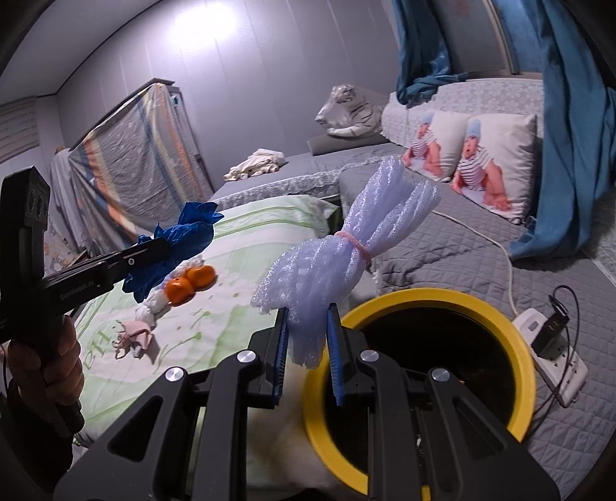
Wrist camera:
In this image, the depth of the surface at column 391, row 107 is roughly 170 cm.
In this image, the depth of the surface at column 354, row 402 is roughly 6 cm.
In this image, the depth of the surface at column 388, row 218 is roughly 14 cm.
